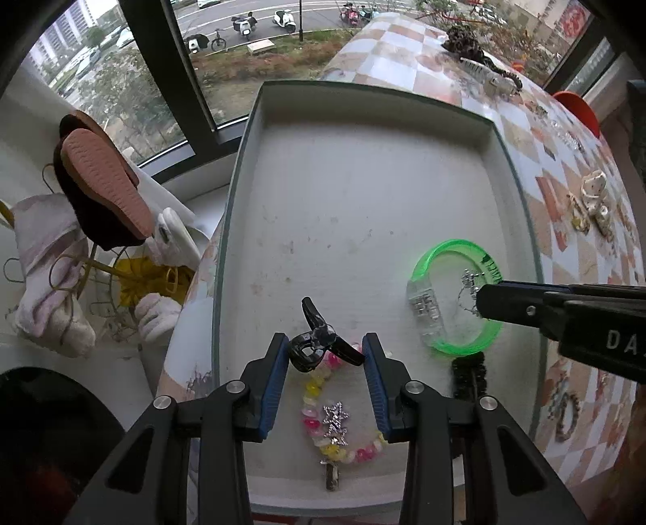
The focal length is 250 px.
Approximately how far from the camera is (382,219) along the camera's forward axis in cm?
16.3

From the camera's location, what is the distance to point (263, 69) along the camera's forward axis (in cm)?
122.9

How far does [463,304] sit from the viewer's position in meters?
0.153

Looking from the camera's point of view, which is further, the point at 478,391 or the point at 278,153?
the point at 278,153

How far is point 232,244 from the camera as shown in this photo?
13.3cm

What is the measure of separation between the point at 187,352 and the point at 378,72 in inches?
13.03

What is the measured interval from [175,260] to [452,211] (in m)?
0.614

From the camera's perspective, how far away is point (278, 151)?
170 millimetres

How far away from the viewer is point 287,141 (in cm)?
17.3

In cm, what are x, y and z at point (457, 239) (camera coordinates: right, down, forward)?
(8.8, -2.5, 14.9)

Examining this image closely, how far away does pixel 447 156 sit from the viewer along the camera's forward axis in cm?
18.2

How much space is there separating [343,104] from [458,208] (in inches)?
4.92

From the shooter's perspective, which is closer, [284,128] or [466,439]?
[466,439]

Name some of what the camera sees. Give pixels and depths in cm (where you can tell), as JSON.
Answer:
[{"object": "slipper", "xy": [109, 190]}, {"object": "bangle", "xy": [439, 253]}, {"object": "grey tray", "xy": [363, 105], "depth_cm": 17.0}, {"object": "silver star clip", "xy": [334, 420], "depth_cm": 12.8}, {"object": "earring", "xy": [468, 289]}, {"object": "dotted scrunchie", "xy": [591, 190]}]

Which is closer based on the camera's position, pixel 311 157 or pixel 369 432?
pixel 369 432

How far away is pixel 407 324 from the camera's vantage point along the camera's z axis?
0.485 ft

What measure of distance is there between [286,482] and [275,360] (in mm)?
104

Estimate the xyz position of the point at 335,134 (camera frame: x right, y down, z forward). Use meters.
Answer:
(0.007, -0.114, 0.177)
